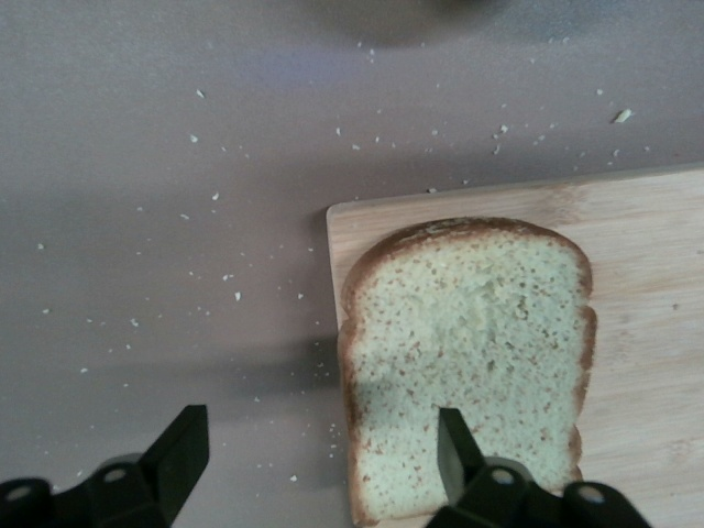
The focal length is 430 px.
1. Which way should the end effector shift to line up with the wooden cutting board near 636,222, left or right?
Right, as far as I can tell.
2. Moving forward 1 cm along where it's aimed, does the hand stay short of the wooden cutting board near 636,222? Reply YES or NO.
YES
3. In the wrist camera's image, what's the vertical gap between the wooden cutting board near 636,222 and the gripper's pointing direction?
Looks like 7.6 cm up.
